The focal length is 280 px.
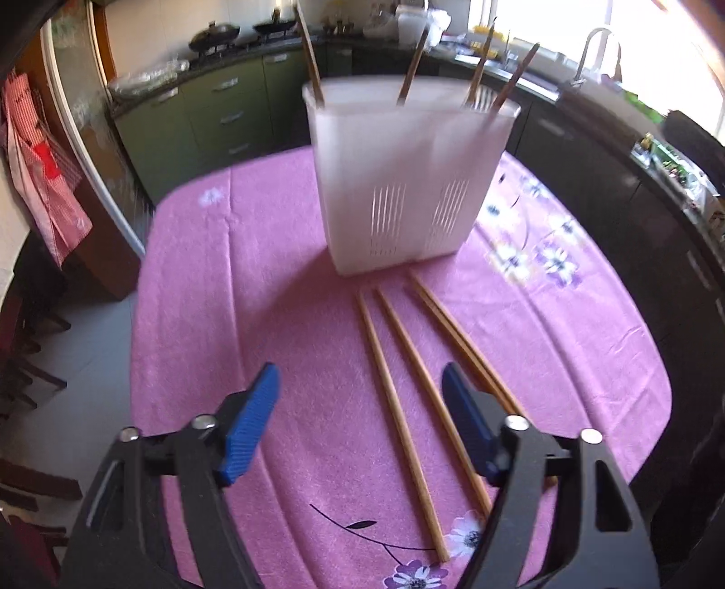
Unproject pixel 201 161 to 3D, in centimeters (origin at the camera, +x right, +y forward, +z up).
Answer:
(-95.3, 134.8, 82.4)

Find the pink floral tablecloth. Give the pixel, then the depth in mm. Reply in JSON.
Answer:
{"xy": [272, 295], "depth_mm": 247}

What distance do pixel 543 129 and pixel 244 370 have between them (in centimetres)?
95.6

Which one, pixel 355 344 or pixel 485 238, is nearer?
pixel 355 344

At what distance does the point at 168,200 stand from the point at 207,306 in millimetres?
239

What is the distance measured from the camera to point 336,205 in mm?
181

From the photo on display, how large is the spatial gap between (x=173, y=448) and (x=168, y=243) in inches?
12.24

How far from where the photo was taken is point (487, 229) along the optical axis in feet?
0.976

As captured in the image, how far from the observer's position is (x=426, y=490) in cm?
15.9

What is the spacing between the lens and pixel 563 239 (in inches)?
11.68

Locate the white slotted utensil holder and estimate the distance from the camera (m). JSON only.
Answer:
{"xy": [408, 181], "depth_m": 0.177}

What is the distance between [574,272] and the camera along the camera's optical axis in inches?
10.52

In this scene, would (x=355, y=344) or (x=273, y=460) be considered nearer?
(x=273, y=460)

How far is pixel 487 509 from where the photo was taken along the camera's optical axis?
14.7cm

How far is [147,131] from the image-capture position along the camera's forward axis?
96.5 centimetres

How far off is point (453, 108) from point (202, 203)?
33.4 cm

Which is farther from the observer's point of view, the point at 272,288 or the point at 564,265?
the point at 564,265

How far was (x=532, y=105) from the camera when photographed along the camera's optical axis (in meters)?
0.578

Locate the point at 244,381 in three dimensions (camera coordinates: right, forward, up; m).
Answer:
(-0.092, 0.203, -0.067)
